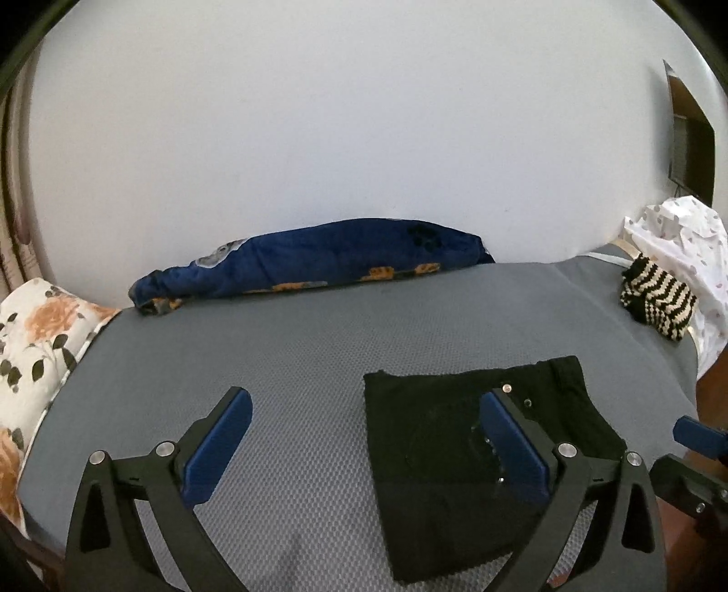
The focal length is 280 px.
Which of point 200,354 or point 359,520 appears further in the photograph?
point 200,354

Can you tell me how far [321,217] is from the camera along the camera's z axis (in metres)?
0.579

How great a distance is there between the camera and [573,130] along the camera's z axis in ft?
1.619

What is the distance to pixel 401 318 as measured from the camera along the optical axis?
1.488ft

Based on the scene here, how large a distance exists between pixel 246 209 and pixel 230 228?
0.194 ft

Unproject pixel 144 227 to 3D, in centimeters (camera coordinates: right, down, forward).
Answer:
(-54.2, -19.7, 51.6)

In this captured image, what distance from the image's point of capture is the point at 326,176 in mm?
536

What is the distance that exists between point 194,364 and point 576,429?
512 mm

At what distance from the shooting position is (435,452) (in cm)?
22.4

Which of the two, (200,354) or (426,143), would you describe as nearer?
(200,354)

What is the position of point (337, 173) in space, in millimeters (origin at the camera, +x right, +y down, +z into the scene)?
(-55, -278, 537)

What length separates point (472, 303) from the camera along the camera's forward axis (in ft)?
1.570

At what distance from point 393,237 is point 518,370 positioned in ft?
1.171

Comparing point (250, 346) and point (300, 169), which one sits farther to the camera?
point (300, 169)

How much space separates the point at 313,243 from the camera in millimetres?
519

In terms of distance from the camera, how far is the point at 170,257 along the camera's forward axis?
565 mm

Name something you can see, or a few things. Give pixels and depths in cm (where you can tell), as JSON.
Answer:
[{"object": "blue blanket", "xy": [319, 264], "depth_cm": 52.2}, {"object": "floral pillow", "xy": [41, 346]}, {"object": "white printed cloth", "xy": [683, 246]}, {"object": "black-and-cream striped knit", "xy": [660, 301]}]

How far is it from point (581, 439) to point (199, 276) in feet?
2.177
